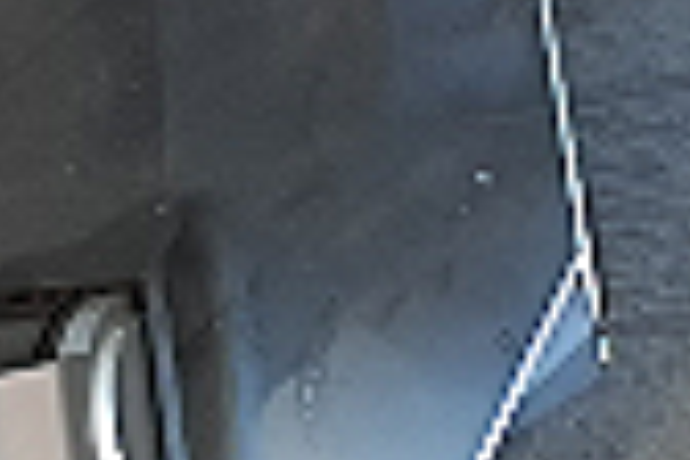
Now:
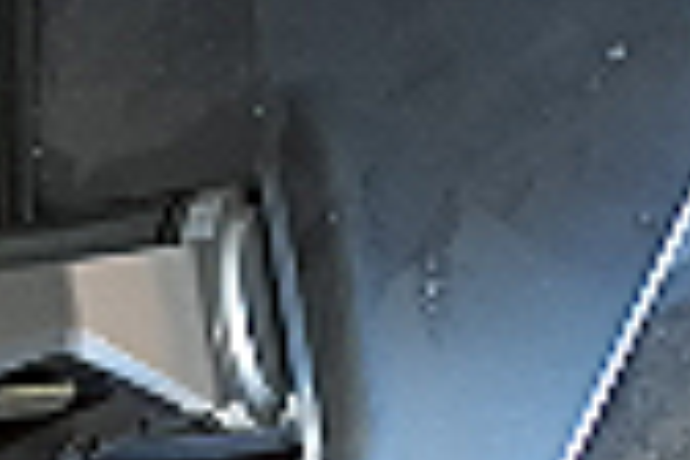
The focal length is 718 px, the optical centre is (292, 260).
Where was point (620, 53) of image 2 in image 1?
[484, 178]
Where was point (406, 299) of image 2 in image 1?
[285, 405]
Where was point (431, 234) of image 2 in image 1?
[310, 342]
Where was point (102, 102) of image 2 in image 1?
[17, 194]
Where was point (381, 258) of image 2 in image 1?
[264, 365]
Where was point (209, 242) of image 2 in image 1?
[83, 356]
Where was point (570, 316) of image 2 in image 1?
[436, 427]
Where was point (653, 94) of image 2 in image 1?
[515, 220]
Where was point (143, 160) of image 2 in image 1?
[52, 253]
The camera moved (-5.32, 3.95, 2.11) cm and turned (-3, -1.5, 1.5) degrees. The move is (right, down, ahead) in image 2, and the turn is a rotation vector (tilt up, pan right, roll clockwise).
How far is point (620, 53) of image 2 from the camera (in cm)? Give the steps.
Same point in image 1: (484, 178)
Lens distortion: small
Corrected for the turn = (484, 178) rotated by (3, 1.5, -1.5) degrees = (503, 134)
Shift in x = 503 - 620 = -117 px
Pixels from centre = 503 - 292 = 211 px
Depth = (focal length * move right - pixels from centre * move ahead) / shift = (718 * (-5.32) - 211 * 2.11) / (-117) = (-3819.76 - 445.21) / (-117) = -4264.97 / (-117) = 36.5 cm
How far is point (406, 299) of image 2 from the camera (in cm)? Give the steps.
Same point in image 1: (285, 405)
Lens distortion: small
Corrected for the turn = (285, 405) rotated by (3, 1.5, -1.5) degrees = (307, 366)
Shift in x = 307 - 406 = -99 px
Pixels from centre = 307 - 292 = 15 px
Depth = (focal length * move right - pixels from centre * move ahead) / shift = (718 * (-5.32) - 15 * 2.11) / (-99) = (-3819.76 - 31.65) / (-99) = -3851.41 / (-99) = 38.9 cm
